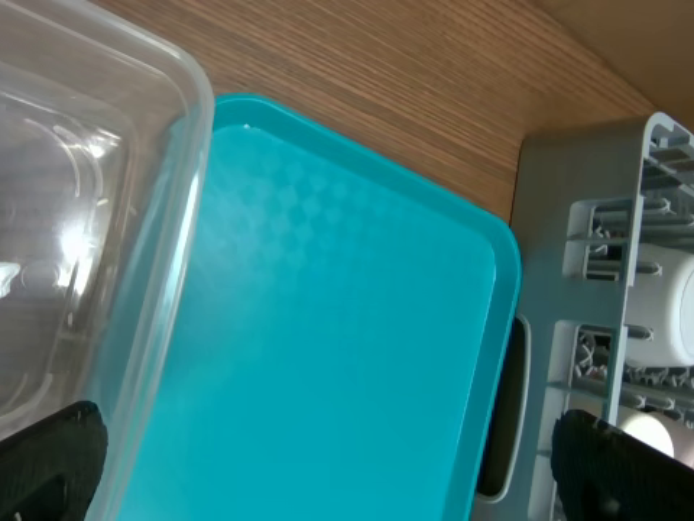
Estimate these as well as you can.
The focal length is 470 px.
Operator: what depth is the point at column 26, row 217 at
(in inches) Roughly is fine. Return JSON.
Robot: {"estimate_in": 9}
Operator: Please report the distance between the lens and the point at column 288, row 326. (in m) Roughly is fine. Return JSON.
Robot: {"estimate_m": 0.30}
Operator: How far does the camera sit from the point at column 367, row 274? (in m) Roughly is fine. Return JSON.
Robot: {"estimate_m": 0.34}
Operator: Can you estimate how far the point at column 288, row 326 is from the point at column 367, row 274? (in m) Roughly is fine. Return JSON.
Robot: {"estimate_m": 0.07}
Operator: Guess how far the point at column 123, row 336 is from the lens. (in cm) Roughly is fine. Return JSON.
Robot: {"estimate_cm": 23}
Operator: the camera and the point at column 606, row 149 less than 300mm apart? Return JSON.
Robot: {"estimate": false}
